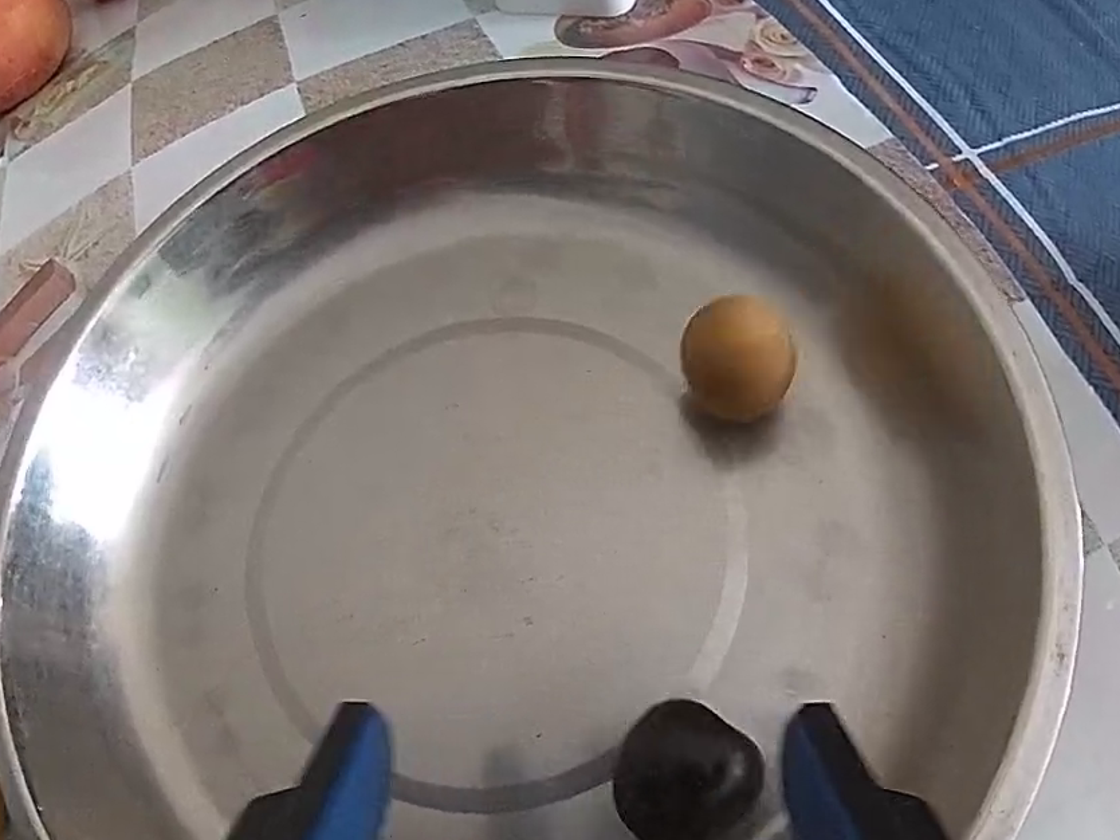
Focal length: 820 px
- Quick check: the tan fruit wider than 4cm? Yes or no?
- no
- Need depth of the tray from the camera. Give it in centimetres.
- 18.4cm
